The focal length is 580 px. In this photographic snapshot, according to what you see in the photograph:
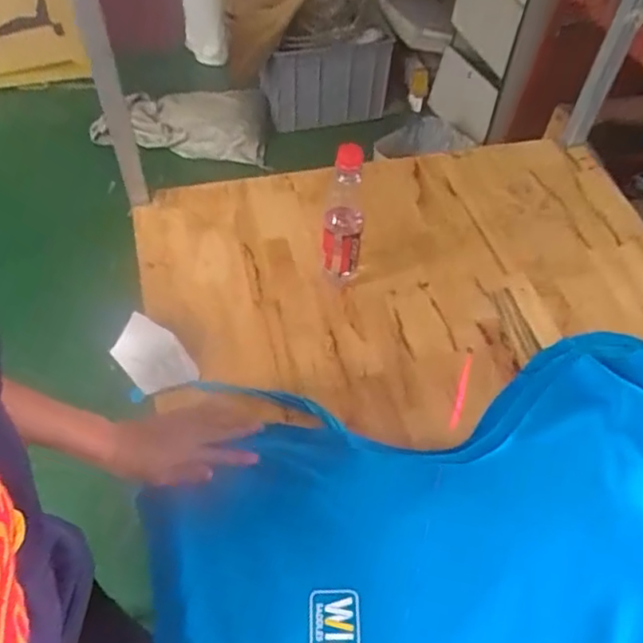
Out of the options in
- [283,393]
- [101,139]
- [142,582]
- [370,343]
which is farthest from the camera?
[101,139]

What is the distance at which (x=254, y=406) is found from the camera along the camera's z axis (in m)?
0.730

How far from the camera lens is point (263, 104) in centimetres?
244.0

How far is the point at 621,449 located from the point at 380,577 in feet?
1.103

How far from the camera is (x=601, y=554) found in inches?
24.43

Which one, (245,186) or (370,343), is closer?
(370,343)

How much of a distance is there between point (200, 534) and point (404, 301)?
42.9cm

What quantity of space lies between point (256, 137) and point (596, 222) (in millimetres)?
1484

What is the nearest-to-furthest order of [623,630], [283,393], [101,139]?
1. [623,630]
2. [283,393]
3. [101,139]

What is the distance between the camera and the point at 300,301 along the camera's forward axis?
86.1 centimetres

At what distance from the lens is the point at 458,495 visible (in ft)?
2.104

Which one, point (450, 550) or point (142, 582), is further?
point (142, 582)

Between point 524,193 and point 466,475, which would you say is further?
point 524,193

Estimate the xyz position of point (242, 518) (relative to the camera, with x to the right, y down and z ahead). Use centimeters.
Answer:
(-8.7, 21.7, 62.7)

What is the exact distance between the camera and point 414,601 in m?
0.580

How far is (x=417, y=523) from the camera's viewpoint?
2.039ft

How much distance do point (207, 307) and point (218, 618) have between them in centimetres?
42.8

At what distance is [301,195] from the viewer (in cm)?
99.8

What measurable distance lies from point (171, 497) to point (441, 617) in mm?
317

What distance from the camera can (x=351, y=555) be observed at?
600 millimetres

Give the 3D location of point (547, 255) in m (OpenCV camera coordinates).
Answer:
(0.388, -0.111, 1.018)

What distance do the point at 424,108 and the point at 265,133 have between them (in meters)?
0.764

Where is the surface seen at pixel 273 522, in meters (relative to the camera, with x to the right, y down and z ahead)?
(-0.053, 0.220, 0.622)
